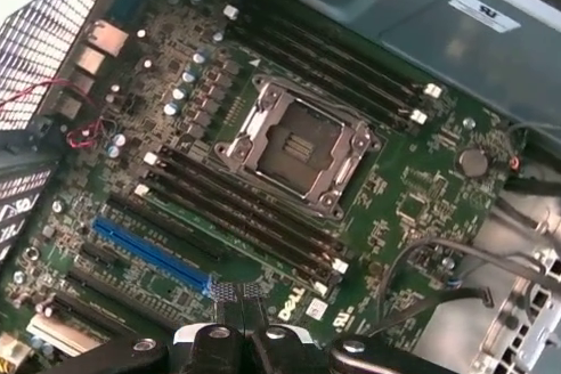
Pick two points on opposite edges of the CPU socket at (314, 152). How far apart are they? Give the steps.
Actual size ≈ 8.5 cm
Opposite edges: (246, 117), (353, 172)
Size in the image = √((353 − 246)² + (172 − 117)²) = 120 px
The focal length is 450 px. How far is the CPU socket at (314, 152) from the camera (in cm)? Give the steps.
Depth = focal length × actual size ÷ size in the image = 450 × 8.5 ÷ 120 = 31.9 cm
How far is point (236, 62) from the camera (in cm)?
32.4
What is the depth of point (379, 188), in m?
0.32
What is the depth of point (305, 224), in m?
0.32
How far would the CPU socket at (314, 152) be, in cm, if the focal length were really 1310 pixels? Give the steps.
Depth = focal length × actual size ÷ size in the image = 1310 × 8.5 ÷ 120 = 92.8 cm
